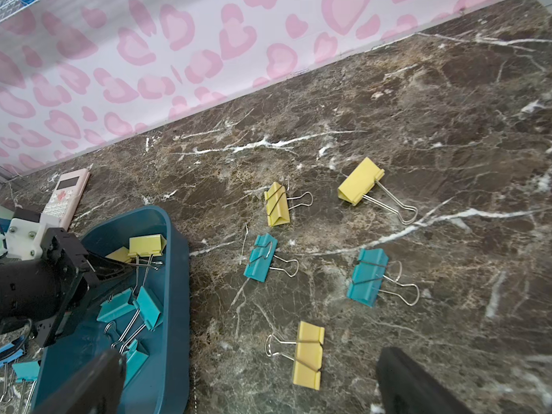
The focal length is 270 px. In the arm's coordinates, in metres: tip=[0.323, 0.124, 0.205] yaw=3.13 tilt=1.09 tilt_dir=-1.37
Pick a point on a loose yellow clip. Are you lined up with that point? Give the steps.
Loose yellow clip: at (309, 355)
Spot straight below the gripper: (326, 389)
Gap right in the image ≈ -0.010 m
Gap up in the image ≈ 0.025 m
Image right, in the arm's axes = (cos(yaw), sin(yaw)) = (cos(3.13), sin(3.13)) = (-1.000, 0.012)
Image up, in the arm's axes = (-sin(yaw), cos(yaw)) = (-0.012, -1.000)
Move = gap right × image right + gap up × image up = -0.010 × (-1.000, 0.012) + 0.025 × (-0.012, -1.000) = (0.010, -0.025) m
Target = tip + move = (0.323, 0.124) + (0.010, -0.025) = (0.333, 0.099) m
Distance to move = √(0.010² + (-0.025)²) = 0.027 m
Lined up (within 0.02 m)? 0.027 ≥ 0.02, so no
